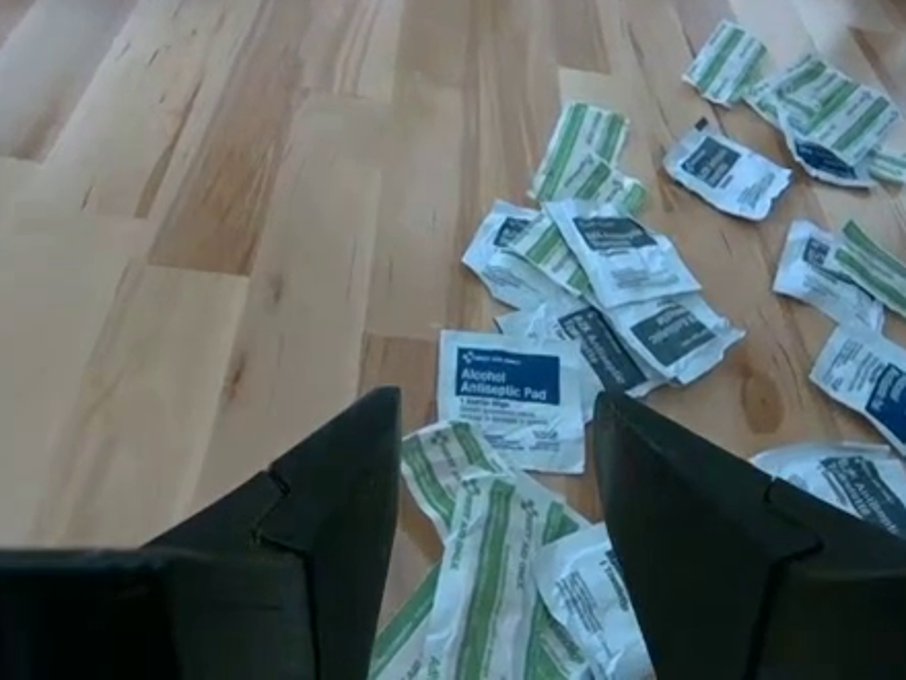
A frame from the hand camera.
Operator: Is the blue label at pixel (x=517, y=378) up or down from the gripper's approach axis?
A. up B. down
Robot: B
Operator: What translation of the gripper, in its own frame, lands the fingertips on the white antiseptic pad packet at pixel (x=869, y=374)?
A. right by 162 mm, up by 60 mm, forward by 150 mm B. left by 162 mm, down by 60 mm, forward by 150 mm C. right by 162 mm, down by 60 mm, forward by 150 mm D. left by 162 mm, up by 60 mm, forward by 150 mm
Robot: C
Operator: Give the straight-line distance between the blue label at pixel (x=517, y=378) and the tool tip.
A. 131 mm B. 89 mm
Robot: A
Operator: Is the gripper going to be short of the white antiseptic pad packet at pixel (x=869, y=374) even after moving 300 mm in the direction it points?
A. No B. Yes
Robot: A
